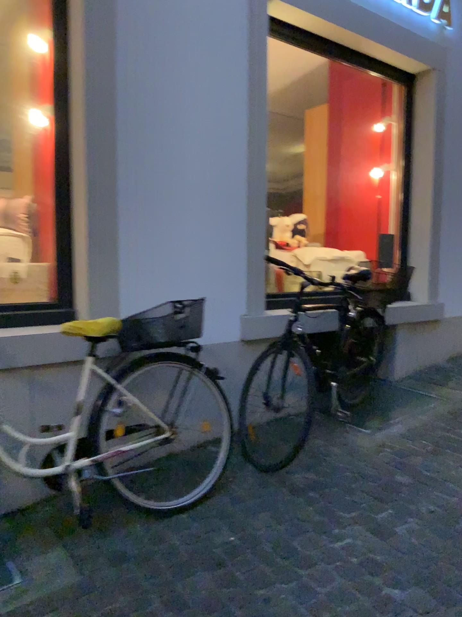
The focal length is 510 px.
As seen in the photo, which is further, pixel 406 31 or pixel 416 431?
pixel 406 31

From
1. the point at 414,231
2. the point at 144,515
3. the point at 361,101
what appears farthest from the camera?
the point at 361,101

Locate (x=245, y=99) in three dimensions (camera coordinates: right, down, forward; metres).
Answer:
(0.09, -1.20, 3.01)

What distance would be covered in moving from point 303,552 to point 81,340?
1.37m

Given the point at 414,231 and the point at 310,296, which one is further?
the point at 414,231

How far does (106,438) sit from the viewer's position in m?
2.38

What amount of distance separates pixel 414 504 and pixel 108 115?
91.9 inches

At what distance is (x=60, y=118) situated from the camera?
2.41 meters

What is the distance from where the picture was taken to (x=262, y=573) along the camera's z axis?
1874 millimetres

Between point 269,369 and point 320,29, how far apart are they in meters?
2.32

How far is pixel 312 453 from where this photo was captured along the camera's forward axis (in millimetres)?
2855

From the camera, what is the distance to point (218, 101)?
2.92 metres

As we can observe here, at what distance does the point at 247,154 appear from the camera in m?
3.00

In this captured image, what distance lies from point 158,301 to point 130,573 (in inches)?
51.8

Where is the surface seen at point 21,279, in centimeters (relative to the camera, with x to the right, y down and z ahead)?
(-122, -13, 299)

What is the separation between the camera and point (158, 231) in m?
2.74

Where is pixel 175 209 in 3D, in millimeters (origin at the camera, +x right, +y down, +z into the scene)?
(-299, -505, 2803)

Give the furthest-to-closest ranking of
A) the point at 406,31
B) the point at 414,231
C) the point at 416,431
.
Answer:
the point at 414,231, the point at 406,31, the point at 416,431

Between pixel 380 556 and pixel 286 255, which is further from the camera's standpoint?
pixel 286 255

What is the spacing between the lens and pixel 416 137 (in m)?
4.30

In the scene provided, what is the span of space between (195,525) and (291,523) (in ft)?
1.37

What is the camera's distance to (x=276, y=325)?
3219 mm

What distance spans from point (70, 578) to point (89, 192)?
1700mm
